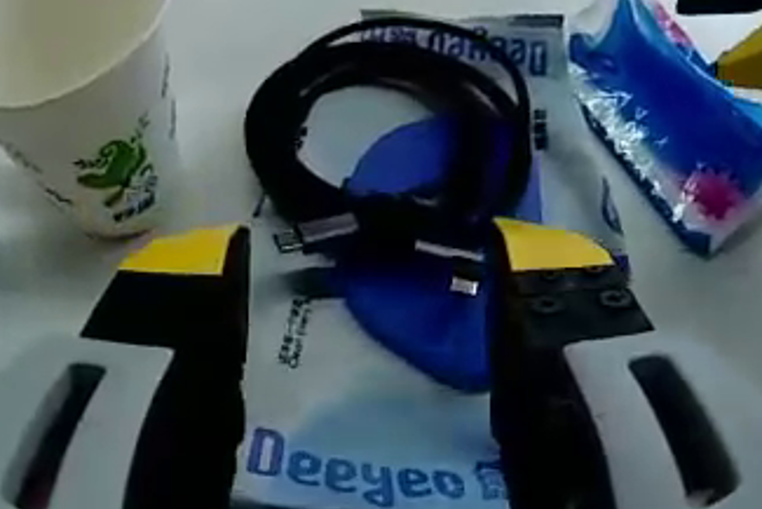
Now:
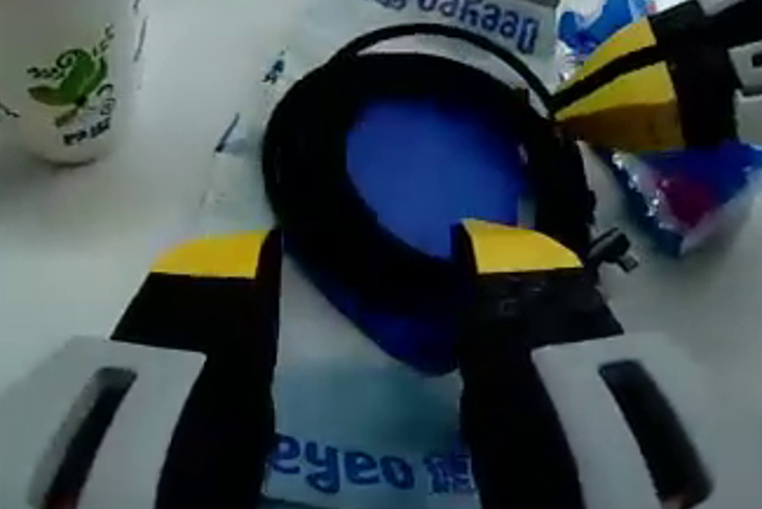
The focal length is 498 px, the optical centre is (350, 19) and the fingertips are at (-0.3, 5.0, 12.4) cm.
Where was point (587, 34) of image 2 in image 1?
[597, 52]
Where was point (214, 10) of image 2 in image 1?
[238, 82]
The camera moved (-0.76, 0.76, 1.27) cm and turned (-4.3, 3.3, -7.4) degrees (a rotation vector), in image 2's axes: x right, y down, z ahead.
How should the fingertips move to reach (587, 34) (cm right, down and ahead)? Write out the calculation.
Match in image 1: (597, 52)
Lens distortion: large, but it has little effect on this depth
Corrected for the turn = (597, 52) rotated by (4.3, -3.3, 7.4) degrees = (558, 43)
Parallax in x = 558 - 587 = -29 px
Pixels from centre = 558 - 350 = 208 px
Depth = (focal length · move right - pixels from centre · move ahead) / parallax = (498 · (-0.76) - 208 · 1.27) / (-29) = (-378.48 - 264.16) / (-29) = -642.64 / (-29) = 22.2 cm
Right of the camera ≈ 11.5 cm
Down from the camera ≈ 0.7 cm
From the fingertips = (right, down, depth) - fingertips = (11.5, 0.7, 22.2) - (-0.3, 5.0, 12.4) = (11.8, -4.3, 9.8) cm
Between the fingers? no
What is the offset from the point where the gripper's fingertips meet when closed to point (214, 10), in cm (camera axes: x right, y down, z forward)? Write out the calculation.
Match in image 1: (238, 82)
Lens distortion: too large to triangulate
Depth ≈ 20.5 cm
Right of the camera = (x - centre x) · depth / focal length = (214 - 350) · 20.5 / 498 = -5.6 cm
Down from the camera = (y - centre y) · depth / focal length = (10 - 19) · 20.5 / 498 = -0.4 cm
From the fingertips = (right, down, depth) - fingertips = (-5.6, -0.4, 20.5) - (-0.3, 5.0, 12.4) = (-5.3, -5.4, 8.1) cm
Between the fingers? no
